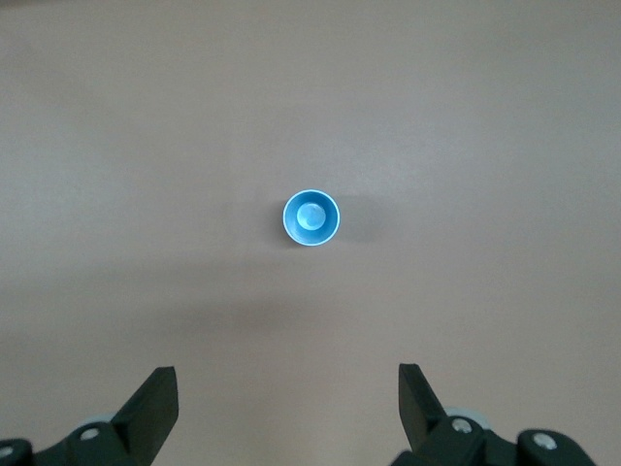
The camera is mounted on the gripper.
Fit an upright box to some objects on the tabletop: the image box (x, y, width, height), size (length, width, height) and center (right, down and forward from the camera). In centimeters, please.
- blue cup: [283, 189, 57, 58], [8.4, 8.3, 4.0], [0.2, -2.6, 60.5] cm

